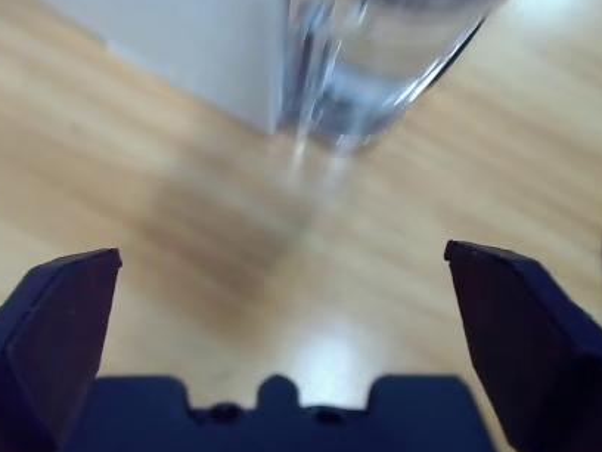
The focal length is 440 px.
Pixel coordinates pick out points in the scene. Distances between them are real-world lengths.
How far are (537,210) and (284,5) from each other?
222 mm

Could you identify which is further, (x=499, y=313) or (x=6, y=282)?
(x=6, y=282)

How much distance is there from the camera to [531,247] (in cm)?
29.9

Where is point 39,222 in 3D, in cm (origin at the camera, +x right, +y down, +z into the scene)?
(-17.2, -0.3, 28.0)

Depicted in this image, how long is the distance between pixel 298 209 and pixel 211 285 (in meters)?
0.077

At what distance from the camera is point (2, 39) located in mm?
296

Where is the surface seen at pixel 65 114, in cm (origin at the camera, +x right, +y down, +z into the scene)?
(-15.6, -7.4, 29.2)

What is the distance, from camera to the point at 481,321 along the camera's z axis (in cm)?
10.6

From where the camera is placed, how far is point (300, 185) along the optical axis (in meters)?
0.295

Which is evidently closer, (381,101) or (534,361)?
(534,361)

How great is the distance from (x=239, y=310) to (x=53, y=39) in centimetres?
22.0

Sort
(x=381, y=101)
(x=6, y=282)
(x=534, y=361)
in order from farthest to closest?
(x=6, y=282)
(x=381, y=101)
(x=534, y=361)

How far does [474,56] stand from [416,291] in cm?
16.2

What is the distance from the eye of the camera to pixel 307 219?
29.3 cm

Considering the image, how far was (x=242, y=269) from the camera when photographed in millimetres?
285

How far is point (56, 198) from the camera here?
0.930 feet

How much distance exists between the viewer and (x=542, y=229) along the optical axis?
0.301 m

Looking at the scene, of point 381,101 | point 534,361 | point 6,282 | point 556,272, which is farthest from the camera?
point 556,272

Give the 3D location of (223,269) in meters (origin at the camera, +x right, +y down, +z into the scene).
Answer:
(-0.051, 0.029, 0.284)

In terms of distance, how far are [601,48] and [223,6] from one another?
274mm

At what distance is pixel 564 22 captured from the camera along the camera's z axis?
0.320 m

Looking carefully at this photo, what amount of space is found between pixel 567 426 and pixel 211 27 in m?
0.191

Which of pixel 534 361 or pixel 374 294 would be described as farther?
pixel 374 294
